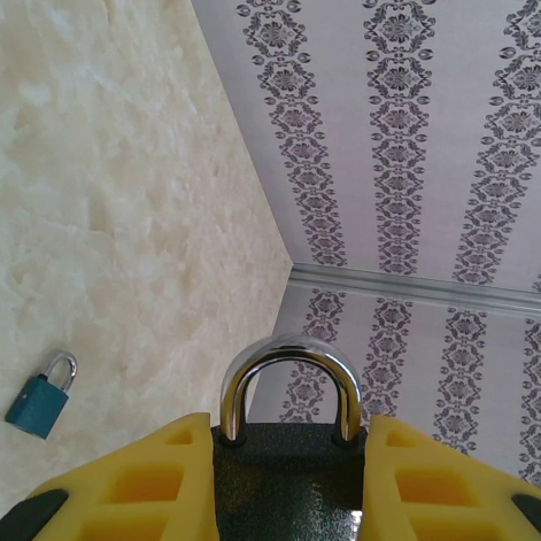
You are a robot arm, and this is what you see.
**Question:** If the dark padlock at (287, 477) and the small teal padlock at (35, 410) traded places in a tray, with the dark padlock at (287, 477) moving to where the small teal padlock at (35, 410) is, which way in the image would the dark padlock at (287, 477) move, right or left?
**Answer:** Left

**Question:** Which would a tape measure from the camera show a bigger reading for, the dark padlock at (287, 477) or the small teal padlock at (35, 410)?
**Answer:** The small teal padlock

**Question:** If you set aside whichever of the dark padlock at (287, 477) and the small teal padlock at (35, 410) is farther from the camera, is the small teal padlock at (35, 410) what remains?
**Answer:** No

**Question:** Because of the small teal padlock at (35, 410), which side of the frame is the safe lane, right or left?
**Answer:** Right

